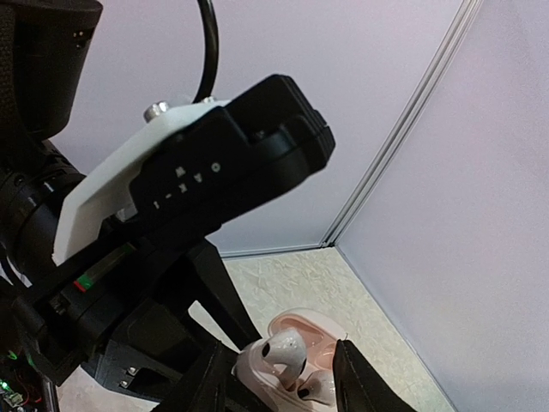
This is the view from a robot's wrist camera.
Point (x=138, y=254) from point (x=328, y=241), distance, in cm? My estimate is 78.4 centimeters.
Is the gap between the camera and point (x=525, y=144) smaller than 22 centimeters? no
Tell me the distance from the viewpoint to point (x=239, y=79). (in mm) About 415 millimeters from the camera.
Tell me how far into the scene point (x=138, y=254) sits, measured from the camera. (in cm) About 10.0 centimeters.
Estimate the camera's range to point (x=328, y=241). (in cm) About 85.1 centimeters from the camera.
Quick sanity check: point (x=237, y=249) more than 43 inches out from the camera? no
